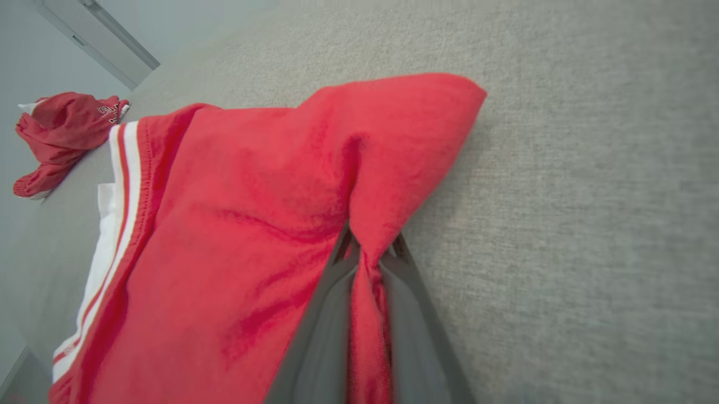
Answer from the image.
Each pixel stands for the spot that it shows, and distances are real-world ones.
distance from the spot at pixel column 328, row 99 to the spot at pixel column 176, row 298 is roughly 10.2 centimeters
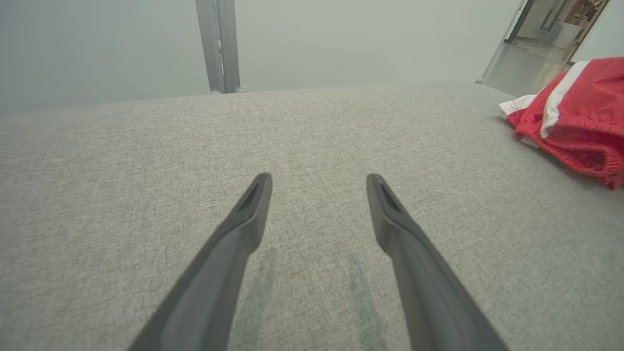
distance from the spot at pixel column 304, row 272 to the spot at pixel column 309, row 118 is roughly 17.0 centimeters
